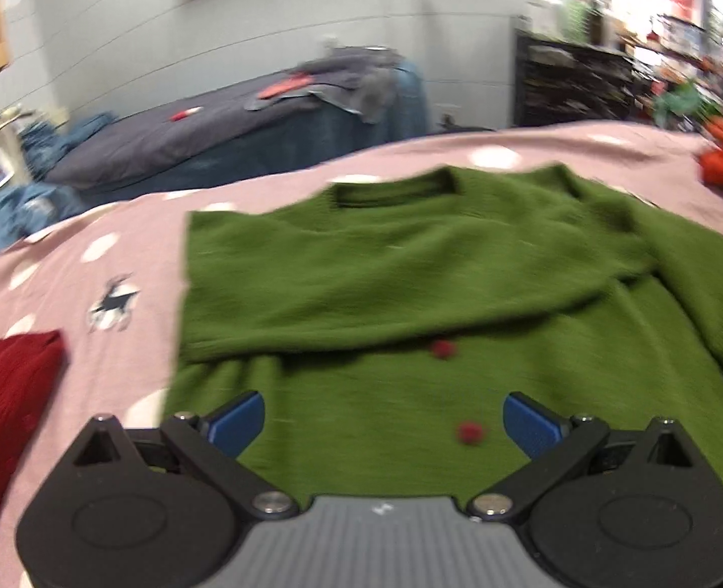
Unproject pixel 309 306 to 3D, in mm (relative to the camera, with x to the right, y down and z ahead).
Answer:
(-38, 9, 273)

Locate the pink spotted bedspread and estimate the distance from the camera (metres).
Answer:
(126,222), 0.522 metres

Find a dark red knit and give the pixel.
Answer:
(10, 408)

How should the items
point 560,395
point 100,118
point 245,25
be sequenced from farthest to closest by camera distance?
point 100,118 > point 245,25 > point 560,395

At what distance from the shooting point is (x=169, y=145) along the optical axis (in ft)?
3.140

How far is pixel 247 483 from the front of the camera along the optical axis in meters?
0.065

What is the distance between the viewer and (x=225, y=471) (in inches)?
2.69

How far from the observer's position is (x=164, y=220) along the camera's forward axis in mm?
500

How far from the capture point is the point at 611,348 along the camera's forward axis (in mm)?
203

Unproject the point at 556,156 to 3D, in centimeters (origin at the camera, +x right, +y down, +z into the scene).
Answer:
(25.8, -18.6, 42.7)

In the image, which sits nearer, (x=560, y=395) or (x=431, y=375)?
(x=560, y=395)

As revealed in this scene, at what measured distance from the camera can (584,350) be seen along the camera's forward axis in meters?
0.212

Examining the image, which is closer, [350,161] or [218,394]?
[218,394]

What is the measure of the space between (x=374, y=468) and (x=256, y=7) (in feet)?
5.676

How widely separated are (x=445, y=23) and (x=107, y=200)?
1.416 meters

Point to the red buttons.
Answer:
(471, 433)

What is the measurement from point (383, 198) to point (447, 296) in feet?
0.570

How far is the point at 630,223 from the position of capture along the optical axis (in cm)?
26.1

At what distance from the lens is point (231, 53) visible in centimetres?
137.3

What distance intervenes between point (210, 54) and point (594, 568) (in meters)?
1.921
